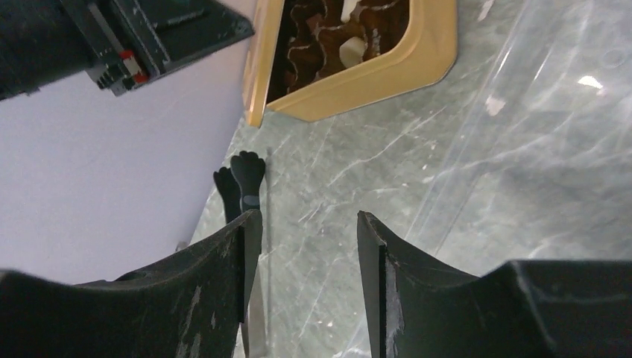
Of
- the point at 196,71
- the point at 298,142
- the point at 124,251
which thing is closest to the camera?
the point at 298,142

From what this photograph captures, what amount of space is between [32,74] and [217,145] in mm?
327

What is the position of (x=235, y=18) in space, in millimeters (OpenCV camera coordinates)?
(-61, -111, 225)

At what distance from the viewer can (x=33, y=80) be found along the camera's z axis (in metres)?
0.184

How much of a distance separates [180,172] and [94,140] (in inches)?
4.81

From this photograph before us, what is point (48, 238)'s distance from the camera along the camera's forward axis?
45.9cm

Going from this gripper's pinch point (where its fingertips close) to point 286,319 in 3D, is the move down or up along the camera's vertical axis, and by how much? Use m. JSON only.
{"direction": "down", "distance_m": 0.129}

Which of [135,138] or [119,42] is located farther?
[135,138]

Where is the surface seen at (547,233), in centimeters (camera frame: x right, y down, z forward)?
(12.5, 3.1, 17.8)

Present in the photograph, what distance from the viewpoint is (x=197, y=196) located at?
1.785 feet

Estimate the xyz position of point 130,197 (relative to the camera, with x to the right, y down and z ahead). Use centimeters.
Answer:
(-29.1, 3.0, 48.9)

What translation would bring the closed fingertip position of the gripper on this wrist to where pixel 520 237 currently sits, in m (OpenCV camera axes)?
(0.122, 0.016, 0.038)

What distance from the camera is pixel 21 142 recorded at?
381 millimetres

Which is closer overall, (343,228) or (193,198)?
(343,228)

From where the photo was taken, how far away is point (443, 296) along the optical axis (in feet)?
0.146

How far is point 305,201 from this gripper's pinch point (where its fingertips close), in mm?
192

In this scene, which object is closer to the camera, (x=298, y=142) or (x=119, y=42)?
(x=119, y=42)

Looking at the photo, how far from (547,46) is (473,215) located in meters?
0.110

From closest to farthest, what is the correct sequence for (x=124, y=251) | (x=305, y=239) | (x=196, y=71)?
(x=305, y=239)
(x=196, y=71)
(x=124, y=251)

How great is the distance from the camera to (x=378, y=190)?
270 millimetres

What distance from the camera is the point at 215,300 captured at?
0.084 metres

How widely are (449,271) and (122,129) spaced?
46.8cm

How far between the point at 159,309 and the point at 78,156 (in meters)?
0.468

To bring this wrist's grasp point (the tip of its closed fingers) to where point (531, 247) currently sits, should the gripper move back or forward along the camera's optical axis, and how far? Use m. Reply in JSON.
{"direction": "forward", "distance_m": 0.034}

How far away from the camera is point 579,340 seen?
29 mm

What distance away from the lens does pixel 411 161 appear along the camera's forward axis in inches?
9.85

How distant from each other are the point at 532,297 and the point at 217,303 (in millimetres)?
75
